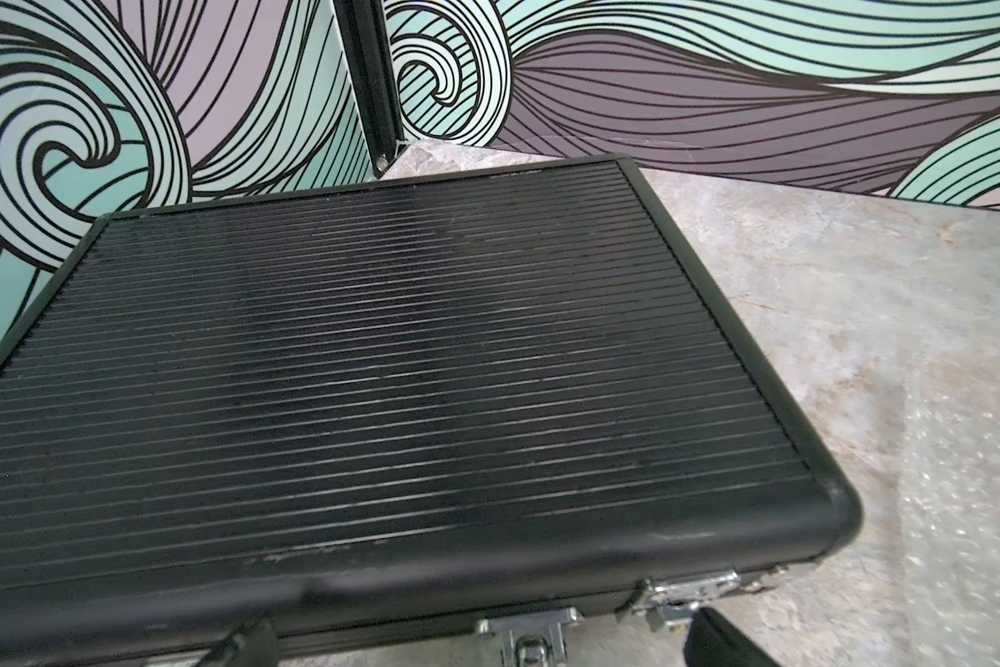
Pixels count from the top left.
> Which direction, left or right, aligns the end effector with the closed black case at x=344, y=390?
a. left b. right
a. left
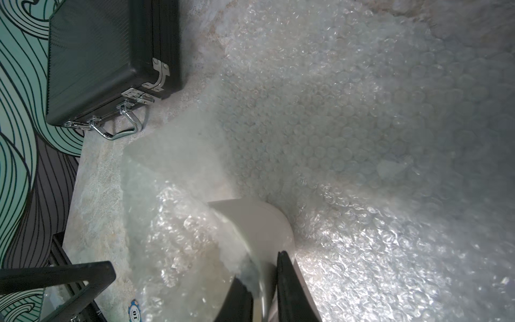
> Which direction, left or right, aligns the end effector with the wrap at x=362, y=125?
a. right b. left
a. right
